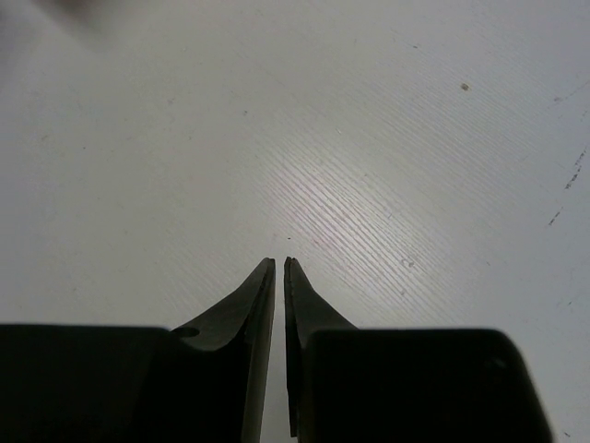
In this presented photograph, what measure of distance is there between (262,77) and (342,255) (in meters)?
0.173

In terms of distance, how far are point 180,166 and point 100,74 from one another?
0.128 m

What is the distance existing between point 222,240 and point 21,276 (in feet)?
0.583

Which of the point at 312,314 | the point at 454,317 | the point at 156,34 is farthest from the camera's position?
the point at 156,34

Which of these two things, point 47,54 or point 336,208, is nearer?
point 336,208

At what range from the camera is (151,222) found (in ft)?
0.994

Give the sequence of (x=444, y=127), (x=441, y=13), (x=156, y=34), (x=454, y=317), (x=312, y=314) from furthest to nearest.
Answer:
(x=156, y=34) > (x=441, y=13) > (x=444, y=127) > (x=454, y=317) > (x=312, y=314)

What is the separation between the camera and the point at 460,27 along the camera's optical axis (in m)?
0.312

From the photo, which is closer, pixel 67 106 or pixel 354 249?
pixel 354 249

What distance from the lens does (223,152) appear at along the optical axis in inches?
12.18

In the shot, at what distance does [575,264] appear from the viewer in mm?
266

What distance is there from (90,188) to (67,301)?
97mm

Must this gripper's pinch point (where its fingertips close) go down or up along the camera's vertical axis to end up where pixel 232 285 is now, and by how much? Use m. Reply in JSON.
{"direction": "down", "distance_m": 0.030}

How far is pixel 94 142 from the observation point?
32.3cm

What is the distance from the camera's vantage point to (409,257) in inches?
10.95

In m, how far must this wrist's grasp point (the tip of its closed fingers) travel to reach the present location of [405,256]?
0.158

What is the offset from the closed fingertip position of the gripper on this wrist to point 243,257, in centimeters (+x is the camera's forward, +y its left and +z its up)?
(14.1, 3.5, -0.7)

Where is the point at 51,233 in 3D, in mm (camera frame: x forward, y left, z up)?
(310, 212, -5)

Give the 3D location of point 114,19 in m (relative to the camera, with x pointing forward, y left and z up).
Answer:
(0.347, 0.176, 0.202)

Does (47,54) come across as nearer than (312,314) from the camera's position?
No

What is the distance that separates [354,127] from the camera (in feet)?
0.994

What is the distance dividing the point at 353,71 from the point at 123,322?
285mm

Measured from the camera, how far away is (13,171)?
12.80 inches

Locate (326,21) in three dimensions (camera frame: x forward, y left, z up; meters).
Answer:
(0.325, -0.029, 0.186)

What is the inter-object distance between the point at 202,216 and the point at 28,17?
0.923 feet

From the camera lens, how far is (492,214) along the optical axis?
279 millimetres

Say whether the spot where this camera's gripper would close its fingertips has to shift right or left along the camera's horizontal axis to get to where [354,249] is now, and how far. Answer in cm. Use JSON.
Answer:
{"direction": "right", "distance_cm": 5.3}
